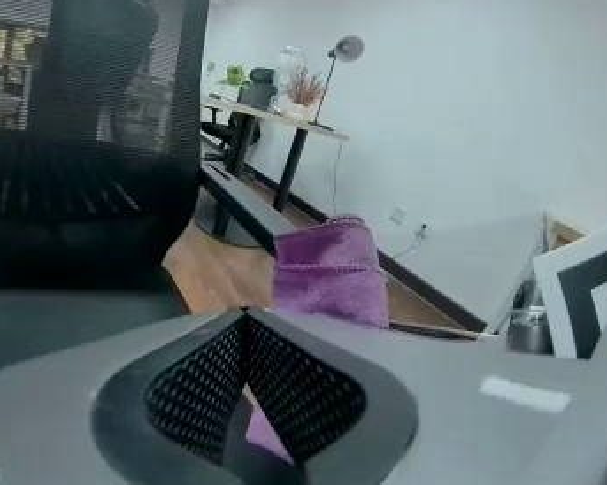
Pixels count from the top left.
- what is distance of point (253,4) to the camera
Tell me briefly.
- The camera sees point (253,4) at a depth of 2.54 metres.
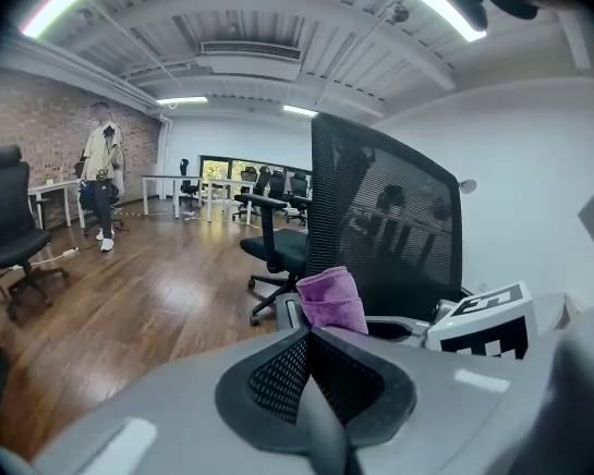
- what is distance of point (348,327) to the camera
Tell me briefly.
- The camera sees point (348,327) at a depth of 0.16 metres.
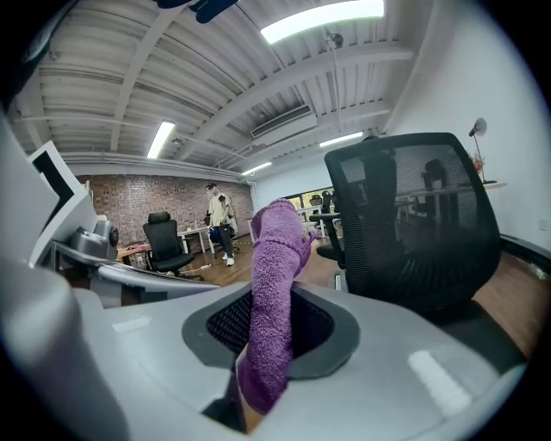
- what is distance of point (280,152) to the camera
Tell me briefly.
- The camera sees point (280,152) at a depth of 4.42 metres.
